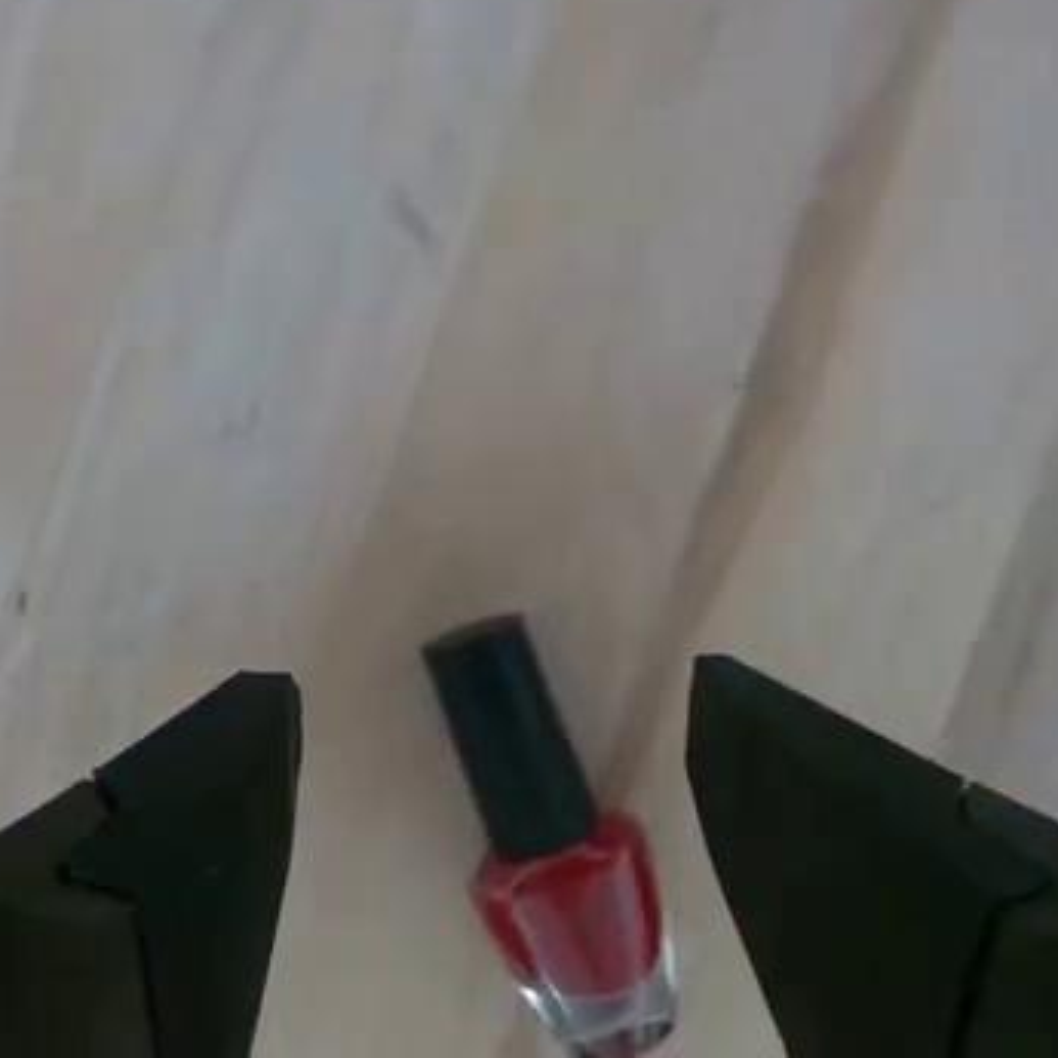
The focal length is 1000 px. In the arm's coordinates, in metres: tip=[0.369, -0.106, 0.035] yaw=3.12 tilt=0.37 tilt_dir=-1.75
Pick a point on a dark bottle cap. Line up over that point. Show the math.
Dark bottle cap: pixel (501, 716)
Going straight down, the gripper lands at: (456, 653)
Gap right in the image ≈ 0.006 m
Gap up in the image ≈ -0.009 m
Image right, in the arm's axes = (cos(yaw), sin(yaw)) = (cos(3.12), sin(3.12)) = (-1.000, 0.022)
Image up, in the arm's axes = (-sin(yaw), cos(yaw)) = (-0.022, -1.000)
Move = gap right * image right + gap up * image up = 0.006 * (-1.000, 0.022) + (-0.009) * (-0.022, -1.000) = (-0.006, 0.009) m
Target = tip + move = (0.369, -0.106) + (-0.006, 0.009) = (0.363, -0.097) m
Distance to move = sqrt((-0.006)^2 + 0.009^2) = 0.011 m
Lined up before the move (within 0.02 m)? 0.011 < 0.02, so yes
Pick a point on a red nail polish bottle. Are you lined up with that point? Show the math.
Red nail polish bottle: pixel (562, 887)
Going straight down, the gripper lands at: (456, 653)
Gap right in the image ≈ 0.014 m
Gap up in the image ≈ -0.033 m
Image right, in the arm's axes = (cos(yaw), sin(yaw)) = (cos(3.12), sin(3.12)) = (-1.000, 0.022)
Image up, in the arm's axes = (-sin(yaw), cos(yaw)) = (-0.022, -1.000)
Move = gap right * image right + gap up * image up = 0.014 * (-1.000, 0.022) + (-0.033) * (-0.022, -1.000) = (-0.013, 0.033) m
Target = tip + move = (0.369, -0.106) + (-0.013, 0.033) = (0.356, -0.073) m
Distance to move = sqrt((-0.013)^2 + 0.033^2) = 0.035 m
Lined up (within 0.02 m)? 0.035 >= 0.02, so no
